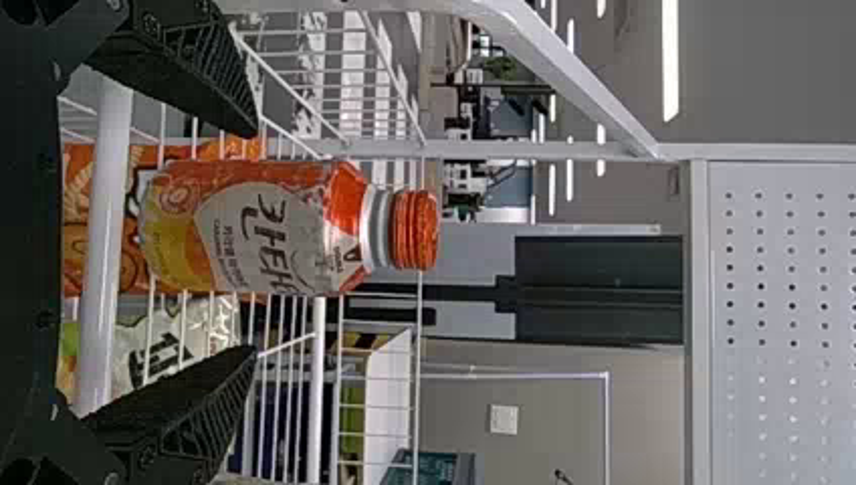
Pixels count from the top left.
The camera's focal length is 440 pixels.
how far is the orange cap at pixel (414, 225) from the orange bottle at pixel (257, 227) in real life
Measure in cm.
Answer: 6.6 cm
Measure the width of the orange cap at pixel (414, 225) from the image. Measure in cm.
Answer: 2.2 cm
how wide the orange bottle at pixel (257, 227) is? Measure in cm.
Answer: 5.9 cm
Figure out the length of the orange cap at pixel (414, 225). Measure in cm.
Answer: 3.4 cm
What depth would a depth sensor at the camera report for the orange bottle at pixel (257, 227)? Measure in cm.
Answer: 18.3 cm
